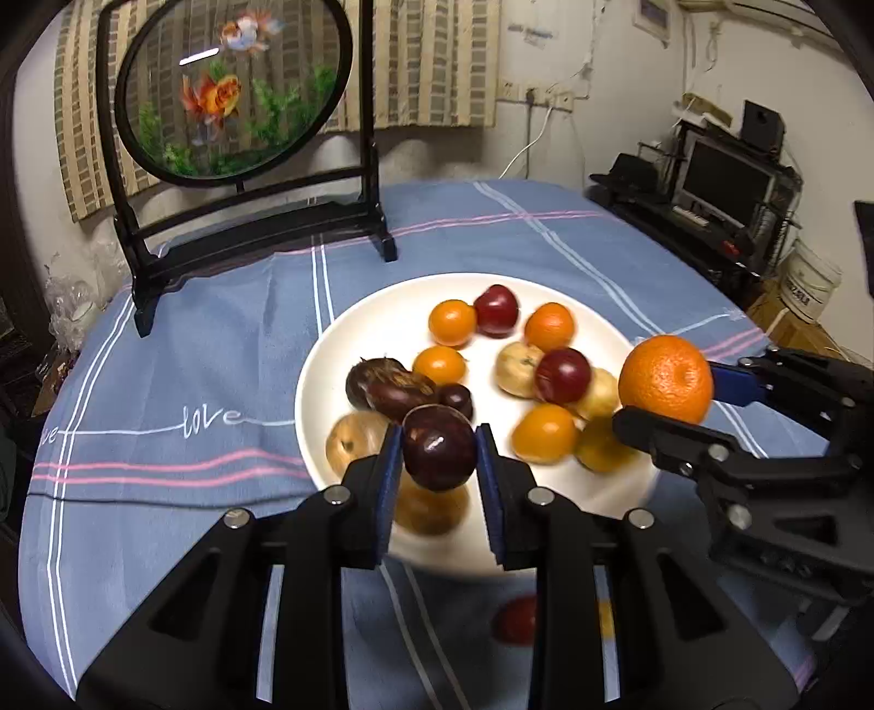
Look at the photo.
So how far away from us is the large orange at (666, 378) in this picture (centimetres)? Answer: Approx. 10.8 centimetres
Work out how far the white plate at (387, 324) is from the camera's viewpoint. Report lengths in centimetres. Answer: Approx. 28.0 centimetres
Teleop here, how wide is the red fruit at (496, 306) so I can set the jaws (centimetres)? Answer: Approx. 3.5 centimetres
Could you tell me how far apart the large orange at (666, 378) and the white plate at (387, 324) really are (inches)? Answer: Approx. 8.6 inches
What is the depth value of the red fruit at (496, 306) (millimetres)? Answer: Approx. 269 millimetres
